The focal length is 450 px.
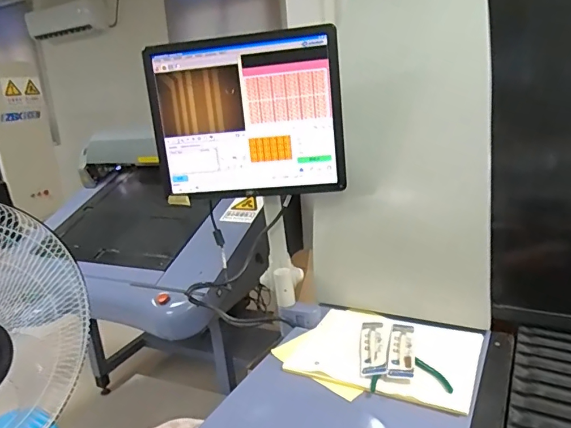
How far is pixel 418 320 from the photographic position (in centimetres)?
92.9

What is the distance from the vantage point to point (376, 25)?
1.008m

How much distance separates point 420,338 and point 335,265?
0.249 meters

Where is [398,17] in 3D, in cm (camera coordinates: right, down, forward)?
(25.3, -44.0, 100.2)

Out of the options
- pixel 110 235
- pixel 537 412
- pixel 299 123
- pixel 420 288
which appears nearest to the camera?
pixel 537 412

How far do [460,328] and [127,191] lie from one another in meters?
1.757

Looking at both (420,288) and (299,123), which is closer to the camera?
(299,123)

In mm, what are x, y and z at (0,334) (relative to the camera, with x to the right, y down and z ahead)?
(-430, 183, 676)

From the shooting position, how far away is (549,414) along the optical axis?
65.9 centimetres

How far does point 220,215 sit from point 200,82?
3.089 ft

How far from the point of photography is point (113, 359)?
91.10 inches

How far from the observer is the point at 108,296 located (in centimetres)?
151.2

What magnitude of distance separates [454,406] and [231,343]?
50.14 inches

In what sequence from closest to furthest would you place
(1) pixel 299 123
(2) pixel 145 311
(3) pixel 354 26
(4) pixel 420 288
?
(1) pixel 299 123 < (4) pixel 420 288 < (3) pixel 354 26 < (2) pixel 145 311

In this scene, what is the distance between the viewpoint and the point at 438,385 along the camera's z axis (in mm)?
710

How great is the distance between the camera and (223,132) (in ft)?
2.876

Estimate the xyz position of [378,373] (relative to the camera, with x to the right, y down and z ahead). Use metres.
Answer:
(0.156, 0.268, 0.750)

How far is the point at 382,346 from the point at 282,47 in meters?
0.574

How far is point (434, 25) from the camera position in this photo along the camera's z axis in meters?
0.945

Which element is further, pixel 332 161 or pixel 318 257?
pixel 318 257

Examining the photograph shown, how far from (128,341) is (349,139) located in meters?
1.900

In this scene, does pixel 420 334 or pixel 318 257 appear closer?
pixel 420 334

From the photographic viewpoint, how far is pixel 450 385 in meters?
0.706
